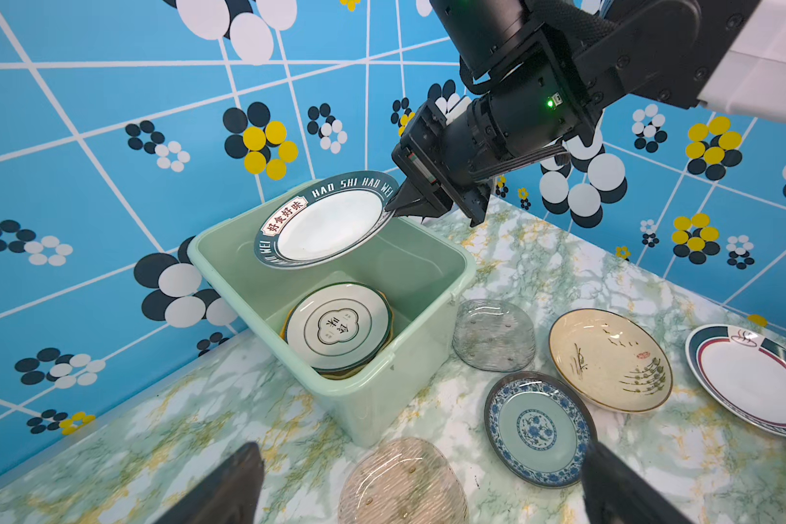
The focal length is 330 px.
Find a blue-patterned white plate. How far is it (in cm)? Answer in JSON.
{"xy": [537, 416], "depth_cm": 47.7}
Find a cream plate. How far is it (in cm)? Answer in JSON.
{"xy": [611, 361], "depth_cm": 53.5}
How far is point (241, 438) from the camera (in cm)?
46.4
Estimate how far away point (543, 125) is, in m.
0.232
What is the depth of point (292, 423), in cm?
47.7
